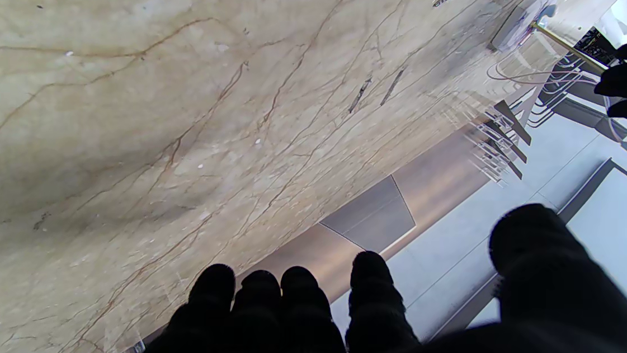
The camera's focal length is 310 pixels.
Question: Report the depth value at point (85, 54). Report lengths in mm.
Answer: 119 mm.

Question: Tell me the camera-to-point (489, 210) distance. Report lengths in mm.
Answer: 719 mm.

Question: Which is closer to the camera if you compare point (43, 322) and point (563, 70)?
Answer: Point (43, 322).

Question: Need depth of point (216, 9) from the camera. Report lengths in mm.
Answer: 141 mm.

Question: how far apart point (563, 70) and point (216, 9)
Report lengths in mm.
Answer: 1244 mm.

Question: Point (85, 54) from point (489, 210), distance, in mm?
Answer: 787 mm.

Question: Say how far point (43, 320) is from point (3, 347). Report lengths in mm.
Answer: 39 mm.

